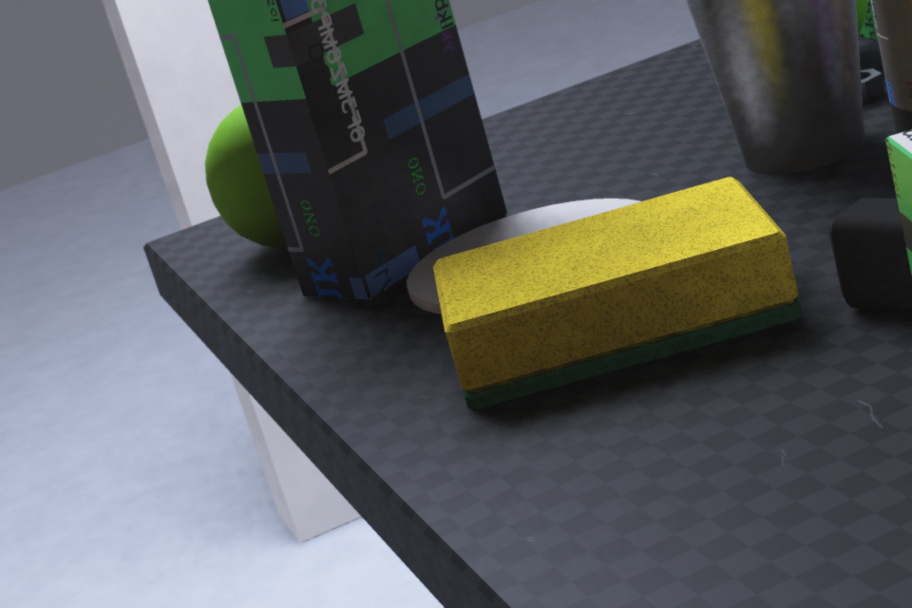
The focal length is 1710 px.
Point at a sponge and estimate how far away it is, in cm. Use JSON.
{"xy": [614, 292], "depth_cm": 53.3}
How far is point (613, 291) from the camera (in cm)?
53.3
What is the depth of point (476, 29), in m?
5.183
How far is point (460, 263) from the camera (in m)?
0.587
